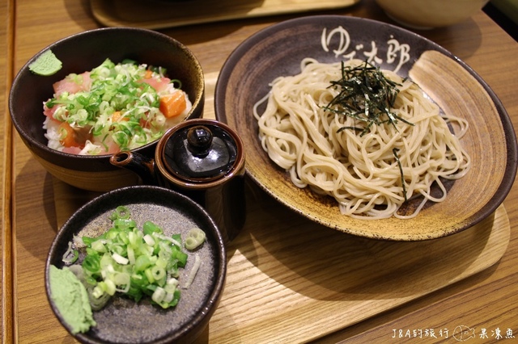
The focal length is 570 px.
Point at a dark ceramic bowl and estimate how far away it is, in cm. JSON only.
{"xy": [83, 61], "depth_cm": 47.2}
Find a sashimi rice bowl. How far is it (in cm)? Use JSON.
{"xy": [103, 102], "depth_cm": 43.2}
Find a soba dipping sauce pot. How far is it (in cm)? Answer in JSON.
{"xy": [197, 169], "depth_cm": 37.4}
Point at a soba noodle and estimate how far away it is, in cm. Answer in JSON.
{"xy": [355, 153], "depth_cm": 48.1}
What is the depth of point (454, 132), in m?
0.52
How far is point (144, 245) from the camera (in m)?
0.35
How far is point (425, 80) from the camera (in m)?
0.55
